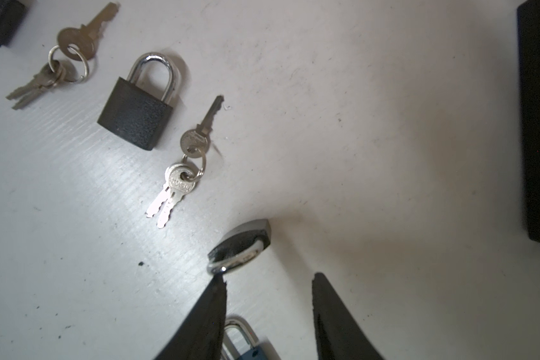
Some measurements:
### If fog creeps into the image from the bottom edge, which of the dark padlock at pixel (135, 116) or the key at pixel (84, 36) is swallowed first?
the dark padlock

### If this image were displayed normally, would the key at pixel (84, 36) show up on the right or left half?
left

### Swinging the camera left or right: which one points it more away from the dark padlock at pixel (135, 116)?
right

